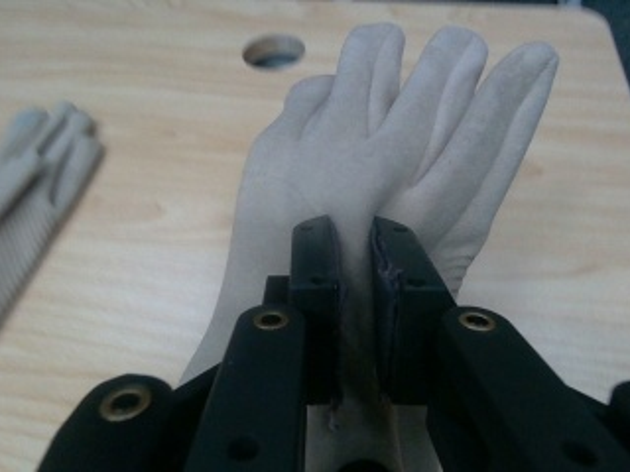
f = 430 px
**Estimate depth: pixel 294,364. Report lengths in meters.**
0.060m

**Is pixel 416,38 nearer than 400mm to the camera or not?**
Yes

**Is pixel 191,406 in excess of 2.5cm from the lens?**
Yes

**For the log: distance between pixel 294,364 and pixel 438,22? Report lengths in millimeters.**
360mm

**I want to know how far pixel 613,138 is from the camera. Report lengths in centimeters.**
26.2cm

